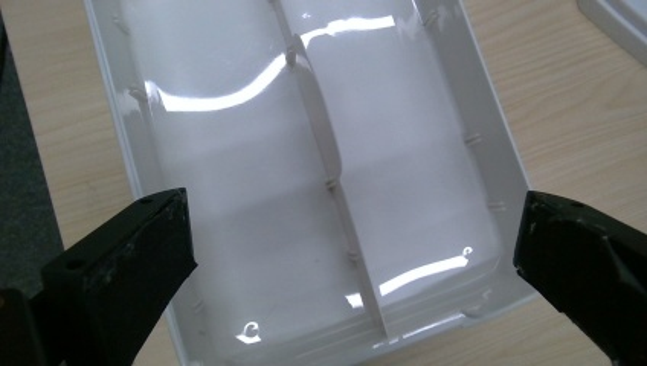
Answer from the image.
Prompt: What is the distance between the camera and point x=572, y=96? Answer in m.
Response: 0.322

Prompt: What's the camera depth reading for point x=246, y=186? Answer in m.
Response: 0.279

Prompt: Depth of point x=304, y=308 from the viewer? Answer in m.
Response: 0.272

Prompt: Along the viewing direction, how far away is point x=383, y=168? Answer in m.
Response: 0.287

